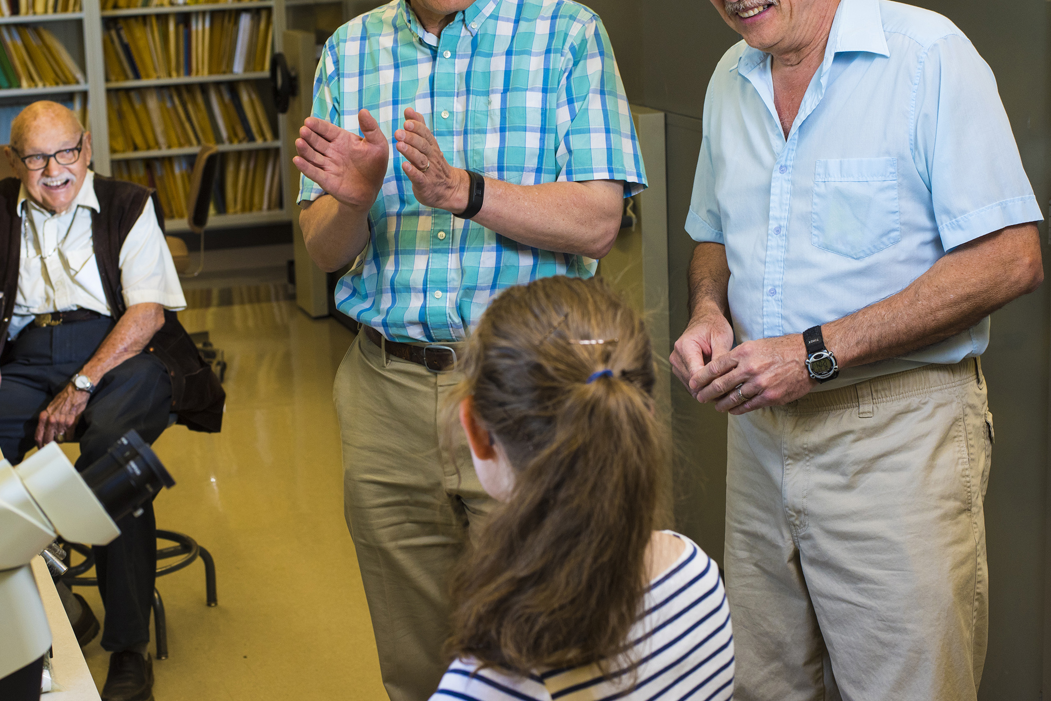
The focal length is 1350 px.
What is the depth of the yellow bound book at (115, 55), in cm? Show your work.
Edges: (104, 28), (132, 79)
Real size ≈ 29.8 cm
Size in pixels = √((132 - 104)² + (79 - 28)²) = 58 px
Depth = focal length × real size / size in pixels = 1350 × 29.8 / 58 = 693.6 cm
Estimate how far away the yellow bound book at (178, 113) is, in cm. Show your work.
Edges: (169, 86), (182, 146)
Real size ≈ 32.6 cm
Size in pixels = √((182 - 169)² + (146 - 86)²) = 61 px
Depth = focal length × real size / size in pixels = 1350 × 32.6 / 61 = 721.5 cm
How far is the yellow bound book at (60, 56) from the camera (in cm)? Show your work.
Edges: (42, 29), (84, 82)
Real size ≈ 34.2 cm
Size in pixels = √((84 - 42)² + (82 - 29)²) = 68 px
Depth = focal length × real size / size in pixels = 1350 × 34.2 / 68 = 679.0 cm
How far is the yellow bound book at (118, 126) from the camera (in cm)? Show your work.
Edges: (108, 92), (126, 152)
Real size ≈ 32.7 cm
Size in pixels = √((126 - 108)² + (152 - 92)²) = 63 px
Depth = focal length × real size / size in pixels = 1350 × 32.7 / 63 = 700.7 cm
